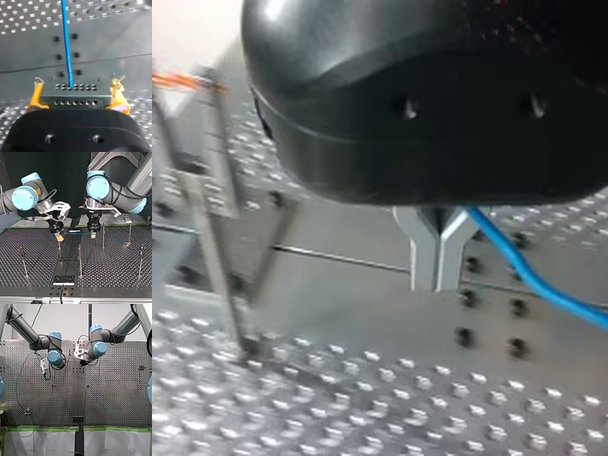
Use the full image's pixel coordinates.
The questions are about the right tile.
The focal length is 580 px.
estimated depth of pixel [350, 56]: 7 cm
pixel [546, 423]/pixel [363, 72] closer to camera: pixel [363, 72]
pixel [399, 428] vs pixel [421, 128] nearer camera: pixel [421, 128]
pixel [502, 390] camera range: 31 cm
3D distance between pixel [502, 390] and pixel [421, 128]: 26 cm
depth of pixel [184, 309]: 34 cm
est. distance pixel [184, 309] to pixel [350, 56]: 30 cm
